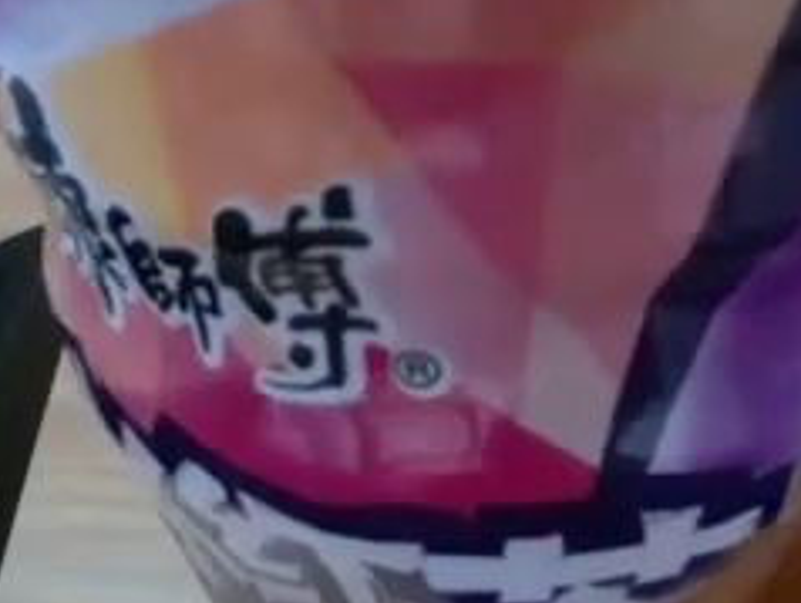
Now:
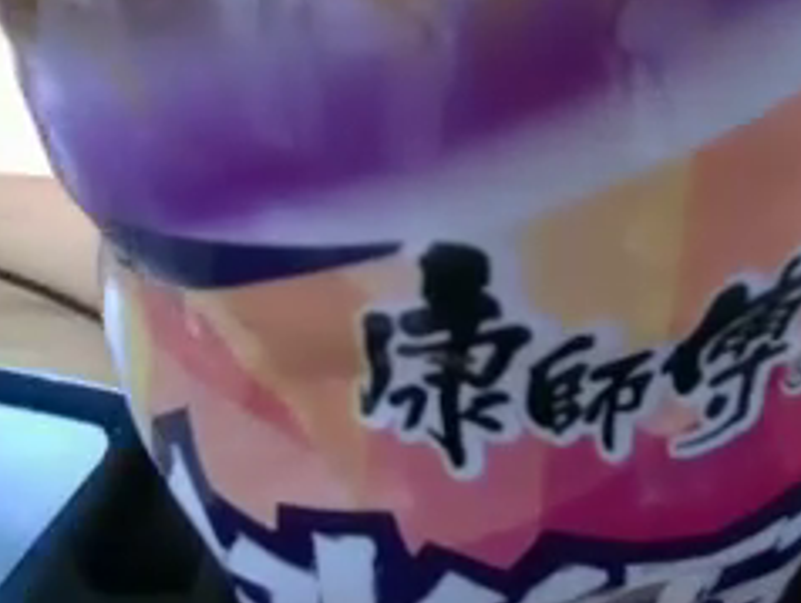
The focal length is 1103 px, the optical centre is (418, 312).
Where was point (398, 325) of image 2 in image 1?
moved
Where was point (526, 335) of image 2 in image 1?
moved
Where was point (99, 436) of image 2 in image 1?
out of view
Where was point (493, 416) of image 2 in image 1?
moved
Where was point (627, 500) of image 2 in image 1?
on the gripper
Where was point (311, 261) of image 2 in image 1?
moved
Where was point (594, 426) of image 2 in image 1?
moved
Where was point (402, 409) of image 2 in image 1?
moved
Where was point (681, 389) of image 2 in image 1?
on the gripper
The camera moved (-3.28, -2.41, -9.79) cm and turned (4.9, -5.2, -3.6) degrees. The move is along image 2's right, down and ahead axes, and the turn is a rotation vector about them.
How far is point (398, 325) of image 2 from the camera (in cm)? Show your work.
Match in image 1: it moved, so can't triangulate
Depth ~ 6.2 cm
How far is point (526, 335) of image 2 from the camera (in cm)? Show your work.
Match in image 1: it moved, so can't triangulate
Depth ~ 6.2 cm
